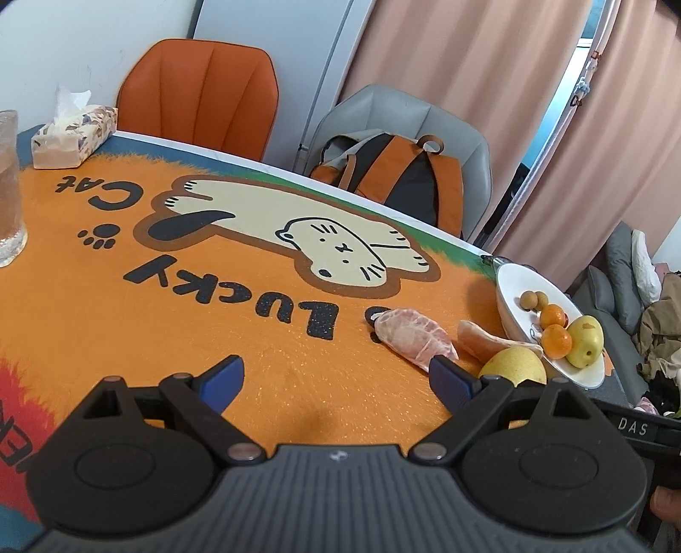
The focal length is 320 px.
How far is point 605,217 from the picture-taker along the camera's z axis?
1364 millimetres

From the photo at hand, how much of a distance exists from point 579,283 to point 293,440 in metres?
2.222

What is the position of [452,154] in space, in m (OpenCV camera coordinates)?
(0.297, -0.338, 0.738)

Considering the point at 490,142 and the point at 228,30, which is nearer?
the point at 228,30

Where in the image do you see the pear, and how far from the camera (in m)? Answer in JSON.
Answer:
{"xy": [515, 368], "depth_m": 0.206}

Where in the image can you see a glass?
[9, 187]

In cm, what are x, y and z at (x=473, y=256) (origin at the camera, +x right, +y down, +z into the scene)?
(20.8, -4.3, 45.6)

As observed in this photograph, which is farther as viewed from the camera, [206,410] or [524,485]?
[206,410]

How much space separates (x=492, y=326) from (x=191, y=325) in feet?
1.023

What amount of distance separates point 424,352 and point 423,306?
7.8 cm

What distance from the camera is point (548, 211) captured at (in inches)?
55.65

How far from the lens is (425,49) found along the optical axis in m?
1.066

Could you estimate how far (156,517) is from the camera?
0.036m

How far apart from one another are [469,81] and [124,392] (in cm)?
156.3

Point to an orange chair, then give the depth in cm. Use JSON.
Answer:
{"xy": [200, 94], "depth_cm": 74.6}

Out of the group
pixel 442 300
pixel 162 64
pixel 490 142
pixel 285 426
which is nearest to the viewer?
pixel 285 426

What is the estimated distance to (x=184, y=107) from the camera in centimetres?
74.1

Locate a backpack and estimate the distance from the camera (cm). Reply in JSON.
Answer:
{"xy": [404, 179], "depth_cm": 66.8}

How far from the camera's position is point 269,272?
0.913ft

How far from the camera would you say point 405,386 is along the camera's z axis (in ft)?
0.774

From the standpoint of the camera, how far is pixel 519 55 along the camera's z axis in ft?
3.224

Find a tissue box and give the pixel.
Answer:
(72, 136)
